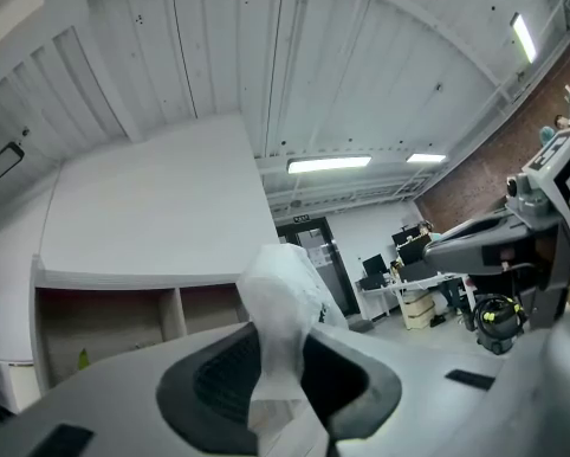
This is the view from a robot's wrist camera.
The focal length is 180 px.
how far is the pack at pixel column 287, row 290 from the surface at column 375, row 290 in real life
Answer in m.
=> 3.51 m
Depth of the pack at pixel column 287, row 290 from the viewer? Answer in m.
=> 0.09 m
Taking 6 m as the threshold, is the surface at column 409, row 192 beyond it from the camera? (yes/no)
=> no
